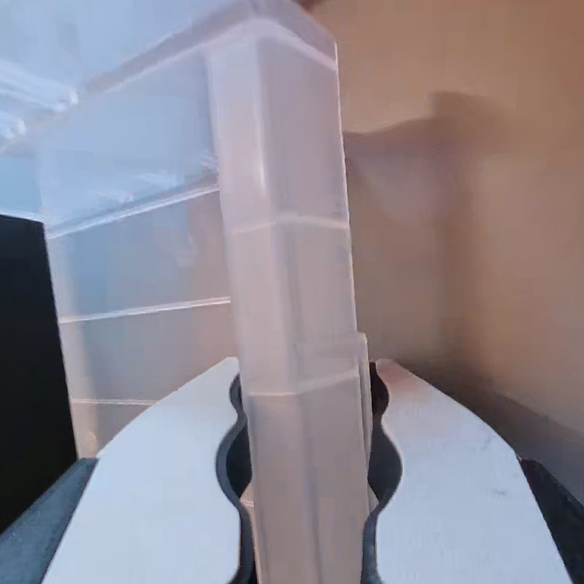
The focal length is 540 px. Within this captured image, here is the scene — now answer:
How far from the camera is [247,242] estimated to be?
108mm

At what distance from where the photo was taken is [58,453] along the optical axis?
8.68 inches

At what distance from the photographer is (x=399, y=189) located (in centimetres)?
14.4

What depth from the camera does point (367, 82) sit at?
14.9 cm

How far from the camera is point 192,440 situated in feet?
0.312

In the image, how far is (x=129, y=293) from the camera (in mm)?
205

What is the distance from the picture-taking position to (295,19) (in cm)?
11.2

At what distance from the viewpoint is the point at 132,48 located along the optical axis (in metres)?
0.117
